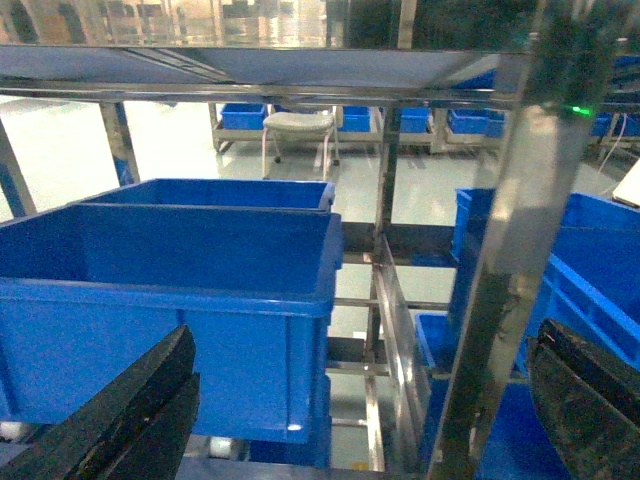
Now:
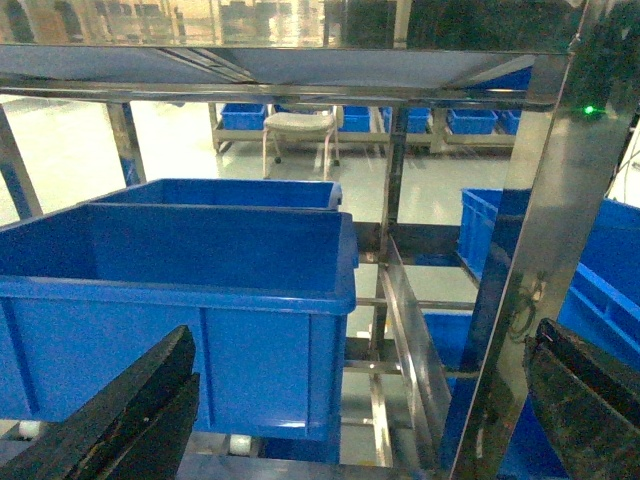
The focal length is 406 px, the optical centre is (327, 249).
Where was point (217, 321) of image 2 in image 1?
[199, 323]
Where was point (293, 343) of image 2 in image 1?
[272, 345]
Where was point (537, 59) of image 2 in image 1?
[502, 58]
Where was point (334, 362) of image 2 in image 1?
[313, 364]
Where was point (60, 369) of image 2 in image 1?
[40, 371]
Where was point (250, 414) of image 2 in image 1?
[231, 416]
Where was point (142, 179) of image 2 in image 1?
[136, 179]
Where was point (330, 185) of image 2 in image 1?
[323, 185]
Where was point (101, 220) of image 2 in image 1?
[91, 221]
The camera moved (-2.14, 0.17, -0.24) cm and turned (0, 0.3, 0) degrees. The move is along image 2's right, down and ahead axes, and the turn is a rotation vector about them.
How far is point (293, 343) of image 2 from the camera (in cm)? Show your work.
In image 1: (272, 345)
Lens distortion: small
Corrected for the turn = (272, 345) rotated by (0, -0.3, 0) degrees = (270, 345)
Shift in x = 270 − 293 = -23 px
Pixels from centre = 270 − 327 = -57 px
Depth = (focal length × move right − pixels from centre × move ahead) ÷ shift = (406 × (-2.14) − (-57) × (-0.24)) ÷ (-23) = (-868.84 − 13.68) ÷ (-23) = -882.52 ÷ (-23) = 38.4 cm
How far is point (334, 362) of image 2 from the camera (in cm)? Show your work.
In image 1: (313, 364)
Lens distortion: small
Corrected for the turn = (313, 364) rotated by (0, -0.3, 0) degrees = (311, 364)
Shift in x = 311 − 334 = -23 px
Pixels from centre = 311 − 327 = -16 px
Depth = (focal length × move right − pixels from centre × move ahead) ÷ shift = (406 × (-2.14) − (-16) × (-0.24)) ÷ (-23) = (-868.84 − 3.84) ÷ (-23) = -872.68 ÷ (-23) = 37.9 cm
